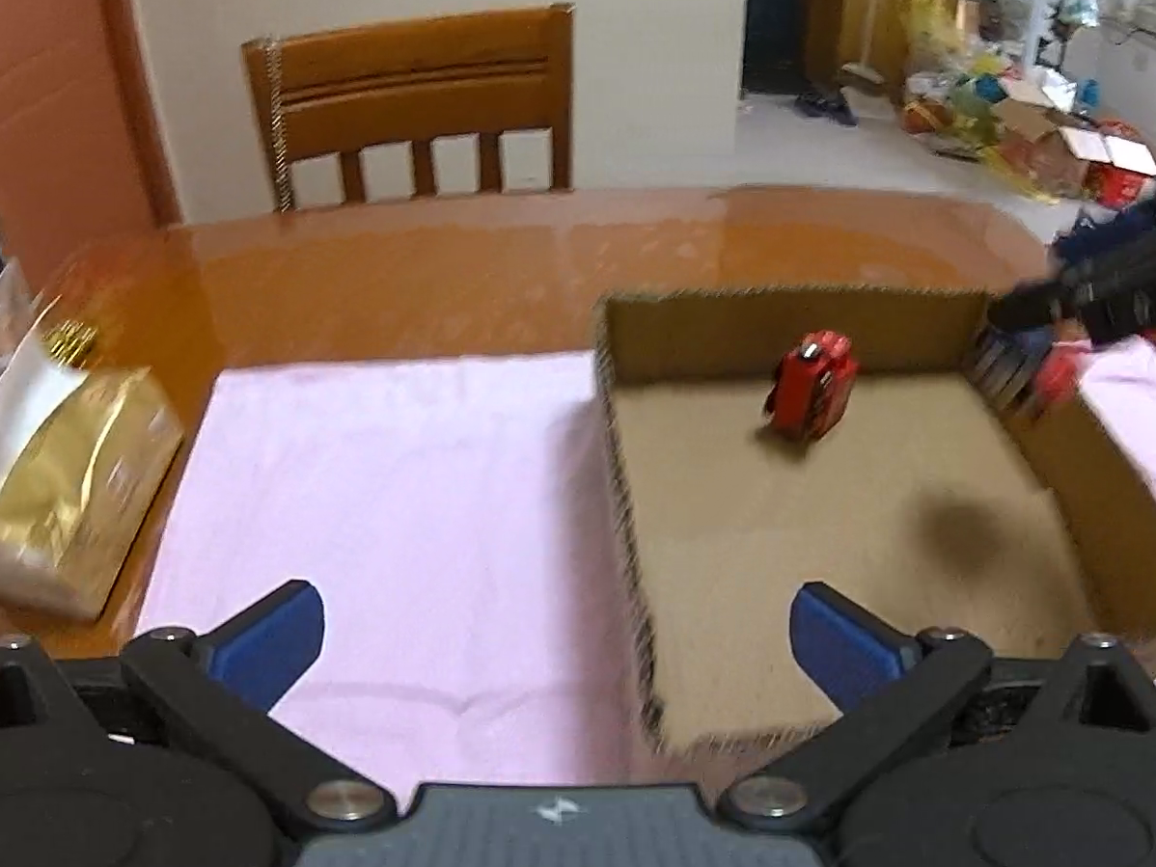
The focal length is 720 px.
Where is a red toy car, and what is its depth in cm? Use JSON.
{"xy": [814, 376], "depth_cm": 33.6}
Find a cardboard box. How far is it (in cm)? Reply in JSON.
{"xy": [1024, 533], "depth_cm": 30.9}
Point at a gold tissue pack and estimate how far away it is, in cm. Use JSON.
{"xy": [69, 454], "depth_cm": 30.1}
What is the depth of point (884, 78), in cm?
325.1
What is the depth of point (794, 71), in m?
3.588
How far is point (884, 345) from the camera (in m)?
0.396
